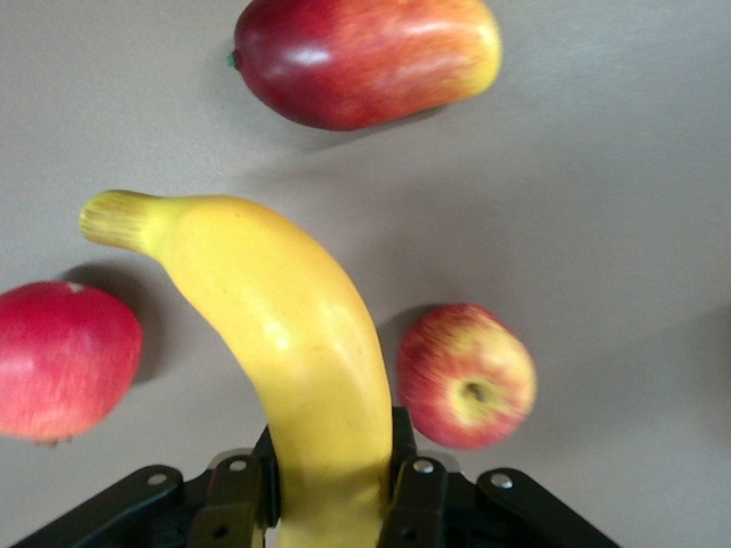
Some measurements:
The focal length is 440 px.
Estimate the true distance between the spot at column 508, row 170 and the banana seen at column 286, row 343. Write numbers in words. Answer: Nineteen centimetres.
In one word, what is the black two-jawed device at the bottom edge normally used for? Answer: gripping
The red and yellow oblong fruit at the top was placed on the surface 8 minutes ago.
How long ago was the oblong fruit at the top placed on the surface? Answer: 8 minutes ago
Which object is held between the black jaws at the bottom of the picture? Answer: a yellow banana
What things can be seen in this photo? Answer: a banana, three reddish fruits and a black gripper
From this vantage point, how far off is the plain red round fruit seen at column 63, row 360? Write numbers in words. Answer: Twenty centimetres.
